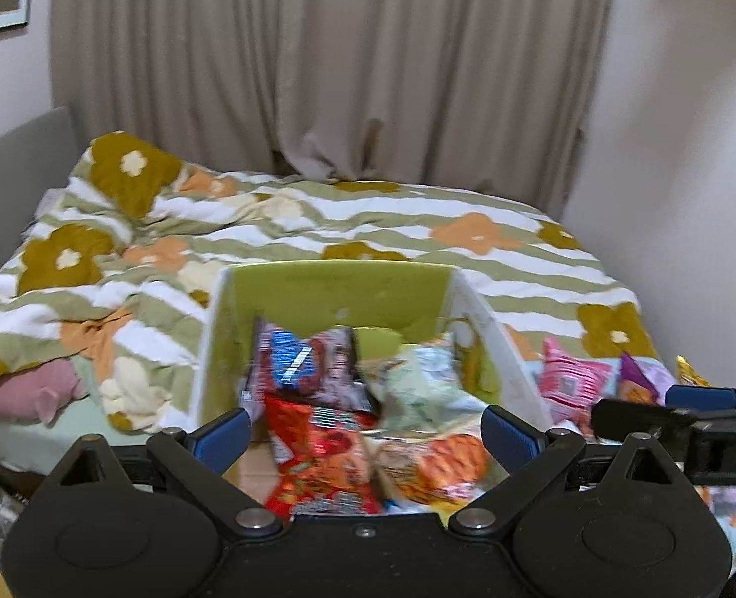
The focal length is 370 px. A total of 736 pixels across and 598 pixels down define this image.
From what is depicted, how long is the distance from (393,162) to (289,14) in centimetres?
68.4

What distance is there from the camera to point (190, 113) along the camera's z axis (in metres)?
1.159

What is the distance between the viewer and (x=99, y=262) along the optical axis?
0.714 metres

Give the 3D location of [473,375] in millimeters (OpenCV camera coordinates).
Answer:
(103, 74, 347)

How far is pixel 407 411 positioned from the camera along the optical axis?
0.305 m

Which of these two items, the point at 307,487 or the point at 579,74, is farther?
the point at 579,74

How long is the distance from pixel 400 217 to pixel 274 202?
375 millimetres

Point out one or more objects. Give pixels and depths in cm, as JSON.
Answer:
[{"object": "orange-and-white packet", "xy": [432, 463], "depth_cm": 24.5}, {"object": "box", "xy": [342, 284], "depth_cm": 37.7}, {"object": "pale green packet", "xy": [416, 378], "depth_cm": 31.5}, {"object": "dark blue-and-red packet", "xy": [307, 363], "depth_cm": 31.4}, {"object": "red packet", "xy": [312, 450], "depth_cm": 25.0}]

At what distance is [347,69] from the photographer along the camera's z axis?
3.567 feet

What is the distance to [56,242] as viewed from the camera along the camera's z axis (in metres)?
0.704

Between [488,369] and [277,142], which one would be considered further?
[277,142]

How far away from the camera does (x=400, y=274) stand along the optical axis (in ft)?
1.267

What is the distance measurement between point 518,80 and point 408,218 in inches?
29.72

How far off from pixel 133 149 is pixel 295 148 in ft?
1.799

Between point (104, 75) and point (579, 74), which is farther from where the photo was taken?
point (579, 74)

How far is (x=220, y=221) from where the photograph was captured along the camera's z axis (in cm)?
95.7

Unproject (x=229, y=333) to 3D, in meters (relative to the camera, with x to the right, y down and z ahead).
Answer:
(-0.128, 0.031, 0.326)

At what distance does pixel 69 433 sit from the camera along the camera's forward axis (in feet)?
1.574
